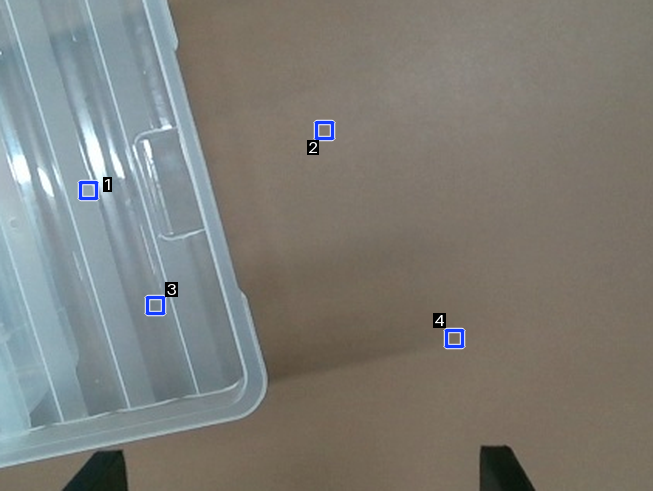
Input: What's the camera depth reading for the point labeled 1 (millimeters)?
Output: Somewhere near 620mm.
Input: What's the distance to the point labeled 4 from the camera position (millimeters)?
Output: It's about 648mm away.
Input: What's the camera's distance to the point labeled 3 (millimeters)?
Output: Somewhere near 630mm.
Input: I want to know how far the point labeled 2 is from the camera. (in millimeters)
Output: I'd estimate 627mm.
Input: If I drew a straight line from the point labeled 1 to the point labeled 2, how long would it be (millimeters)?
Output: About 250mm, straight-line.
